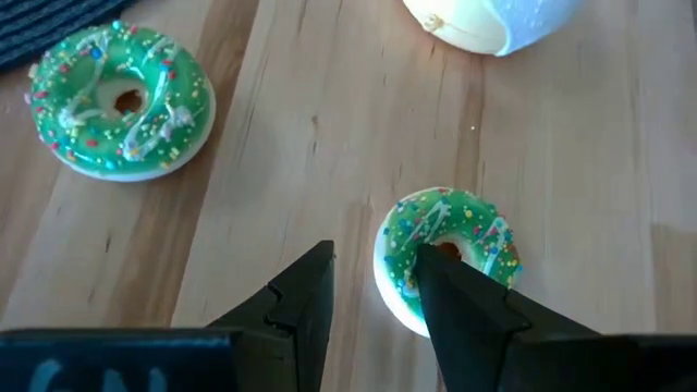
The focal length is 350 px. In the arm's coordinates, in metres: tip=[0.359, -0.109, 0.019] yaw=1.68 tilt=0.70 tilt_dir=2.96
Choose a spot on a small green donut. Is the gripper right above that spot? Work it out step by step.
Small green donut: at (441, 217)
Where the gripper would land: (383, 260)
Gap right in the picture ≈ 0.018 m
Gap up in the picture ≈ 0.013 m
Picture right, in the arm's axes = (cos(yaw), sin(yaw)) = (cos(1.68), sin(1.68)) = (-0.109, 0.994)
Picture up, in the arm's axes = (-sin(yaw), cos(yaw)) = (-0.994, -0.109)
Move = gap right × picture right + gap up × picture up = 0.018 × (-0.109, 0.994) + 0.013 × (-0.994, -0.109) = (-0.015, 0.016) m
Target = tip + move = (0.359, -0.109) + (-0.015, 0.016) = (0.344, -0.093) m
Length of the move = √((-0.015)² + 0.016²) = 0.022 m
Lined up (within 0.02 m)? 0.022 ≥ 0.02, so no
